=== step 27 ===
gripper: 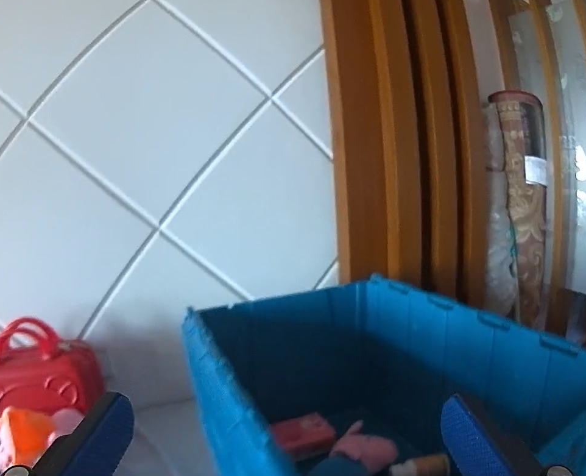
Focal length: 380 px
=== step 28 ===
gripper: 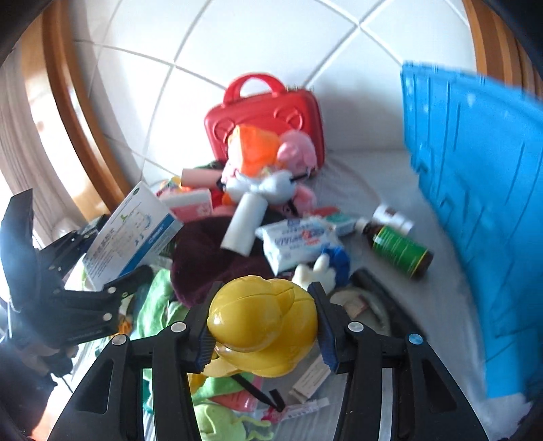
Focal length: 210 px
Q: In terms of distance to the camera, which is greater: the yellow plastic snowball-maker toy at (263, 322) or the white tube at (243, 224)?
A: The white tube, I'd say.
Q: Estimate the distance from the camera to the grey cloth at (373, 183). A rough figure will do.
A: That's 47 cm.
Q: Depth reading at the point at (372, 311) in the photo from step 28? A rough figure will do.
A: The depth is 25 cm.
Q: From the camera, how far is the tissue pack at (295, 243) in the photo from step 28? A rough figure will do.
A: Approximately 29 cm.
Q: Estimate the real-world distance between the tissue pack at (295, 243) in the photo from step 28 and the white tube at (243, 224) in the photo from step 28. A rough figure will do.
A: Close to 8 cm.
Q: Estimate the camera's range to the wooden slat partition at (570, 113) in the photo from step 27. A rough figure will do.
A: I'd estimate 112 cm.
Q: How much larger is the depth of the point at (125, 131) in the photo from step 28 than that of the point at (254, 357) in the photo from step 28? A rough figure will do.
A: Around 58 cm, I think.
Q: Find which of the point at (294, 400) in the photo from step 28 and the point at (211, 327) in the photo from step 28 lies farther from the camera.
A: That would be the point at (294, 400) in the photo from step 28.
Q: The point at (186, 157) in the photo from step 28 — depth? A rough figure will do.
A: Depth: 74 cm.
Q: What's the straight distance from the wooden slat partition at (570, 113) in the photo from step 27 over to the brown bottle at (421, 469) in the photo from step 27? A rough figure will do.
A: Best guess: 139 cm.
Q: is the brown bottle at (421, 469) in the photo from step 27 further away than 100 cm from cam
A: No
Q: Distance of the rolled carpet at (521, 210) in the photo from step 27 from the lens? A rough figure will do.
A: Close to 111 cm.
